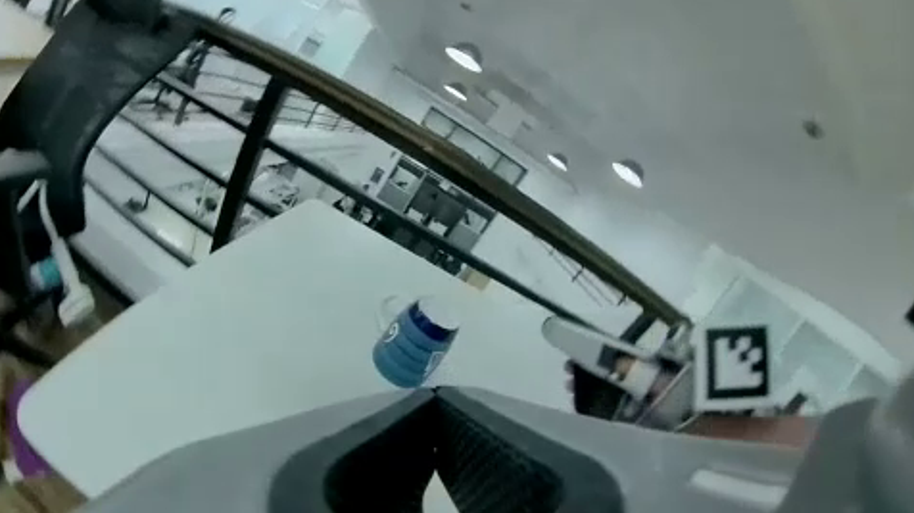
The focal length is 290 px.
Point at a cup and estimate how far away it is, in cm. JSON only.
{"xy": [413, 339], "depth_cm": 30.1}
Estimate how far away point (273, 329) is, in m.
0.285
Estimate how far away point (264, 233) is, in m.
0.404
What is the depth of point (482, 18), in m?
3.694
